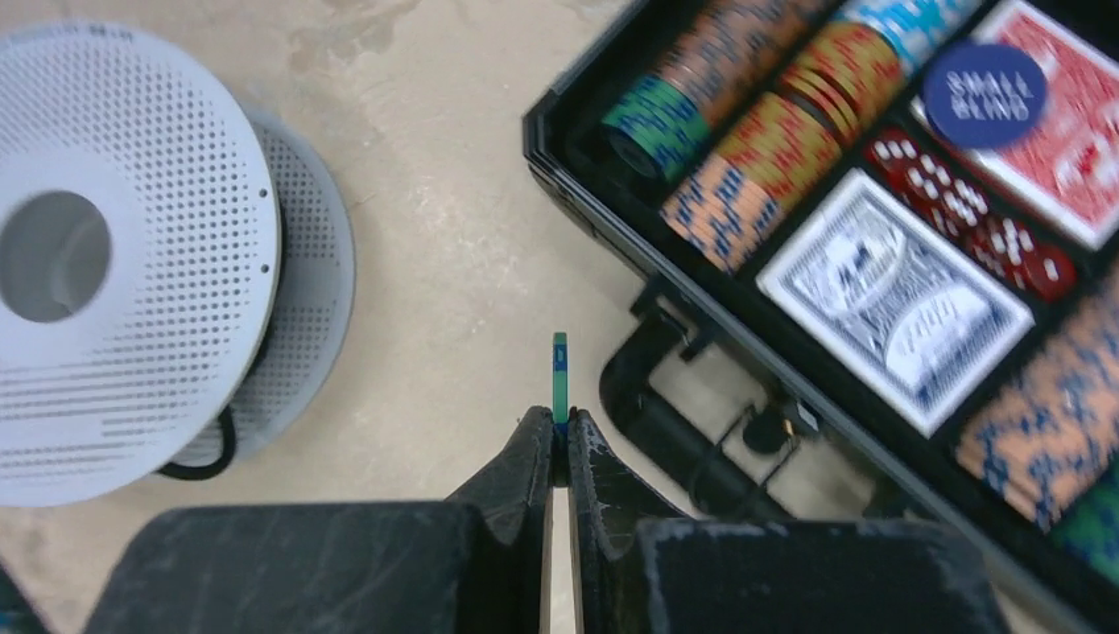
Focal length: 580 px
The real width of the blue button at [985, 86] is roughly 4.8 centimetres.
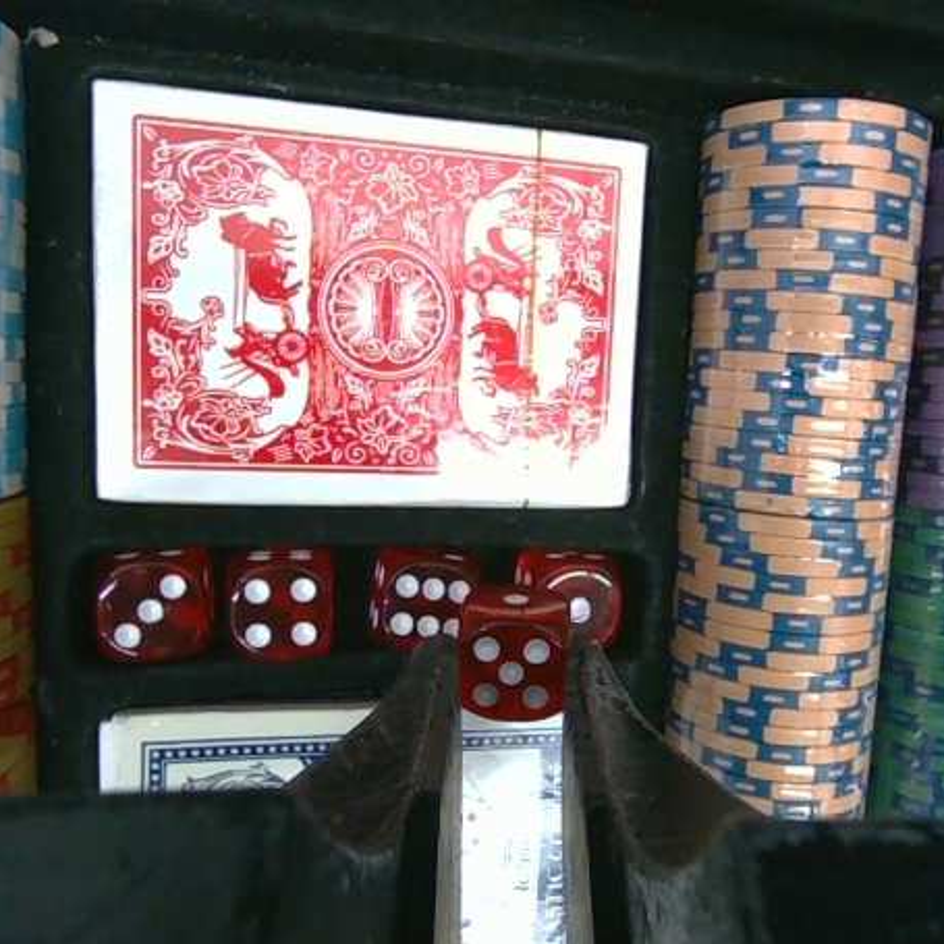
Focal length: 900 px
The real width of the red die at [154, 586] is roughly 1.8 centimetres.
